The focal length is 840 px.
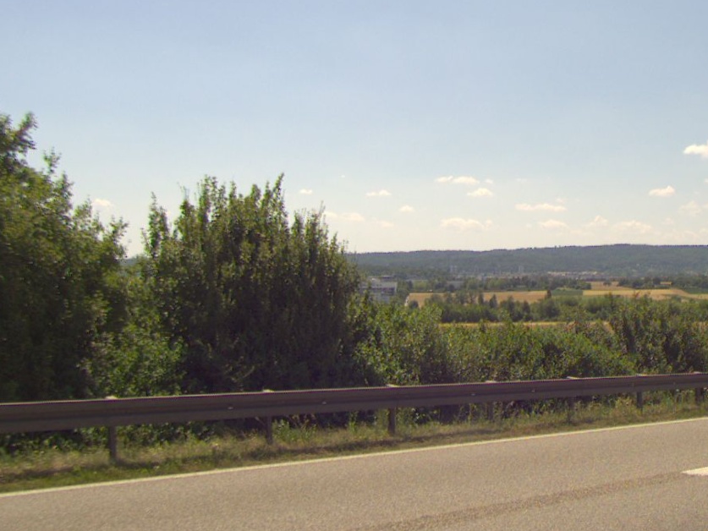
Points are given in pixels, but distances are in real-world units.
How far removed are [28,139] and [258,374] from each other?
5256mm

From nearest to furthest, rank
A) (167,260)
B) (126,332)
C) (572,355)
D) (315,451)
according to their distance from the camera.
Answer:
(315,451), (167,260), (126,332), (572,355)

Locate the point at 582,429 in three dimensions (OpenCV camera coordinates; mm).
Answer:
(3523, 2435, 12523)

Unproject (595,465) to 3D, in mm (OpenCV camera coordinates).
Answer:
(2758, 2190, 9206)

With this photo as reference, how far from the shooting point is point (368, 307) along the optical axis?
1692 cm

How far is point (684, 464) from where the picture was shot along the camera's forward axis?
29.7ft

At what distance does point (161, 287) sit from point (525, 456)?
299 inches

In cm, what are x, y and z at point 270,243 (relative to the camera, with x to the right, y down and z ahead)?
(-148, -37, 1568)

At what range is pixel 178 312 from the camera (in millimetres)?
14854

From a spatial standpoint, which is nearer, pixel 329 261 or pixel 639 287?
pixel 329 261

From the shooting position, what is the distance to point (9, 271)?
12.6 m

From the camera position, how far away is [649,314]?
22.9m

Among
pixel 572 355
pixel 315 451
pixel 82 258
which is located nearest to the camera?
pixel 315 451

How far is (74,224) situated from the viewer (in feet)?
46.4

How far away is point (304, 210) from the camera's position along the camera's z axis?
16071 mm

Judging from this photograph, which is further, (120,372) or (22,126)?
(22,126)

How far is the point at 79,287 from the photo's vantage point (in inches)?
556

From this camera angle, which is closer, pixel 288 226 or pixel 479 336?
pixel 288 226

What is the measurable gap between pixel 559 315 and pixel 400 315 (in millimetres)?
6910

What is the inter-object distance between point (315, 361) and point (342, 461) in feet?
18.2

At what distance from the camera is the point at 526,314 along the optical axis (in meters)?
19.3

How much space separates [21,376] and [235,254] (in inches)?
166

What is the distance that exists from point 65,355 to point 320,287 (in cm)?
452
